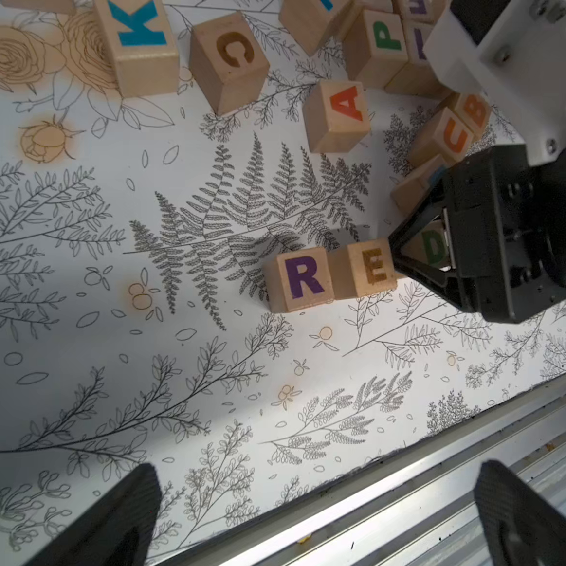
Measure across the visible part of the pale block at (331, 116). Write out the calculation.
True span ≈ 4.0 cm
Edge pixels: (304, 121), (367, 110)
Span in the image = √((367 - 304)² + (121 - 110)²) = 64 px
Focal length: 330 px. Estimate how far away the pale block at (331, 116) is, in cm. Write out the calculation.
Distance = focal length × true span / span in the image = 330 × 4.0 / 64 = 20.6 cm
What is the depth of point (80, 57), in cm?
16.7
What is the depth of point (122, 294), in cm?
16.7
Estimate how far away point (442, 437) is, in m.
0.243
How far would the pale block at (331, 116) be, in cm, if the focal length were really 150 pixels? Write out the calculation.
Distance = focal length × true span / span in the image = 150 × 4.0 / 64 = 9.4 cm
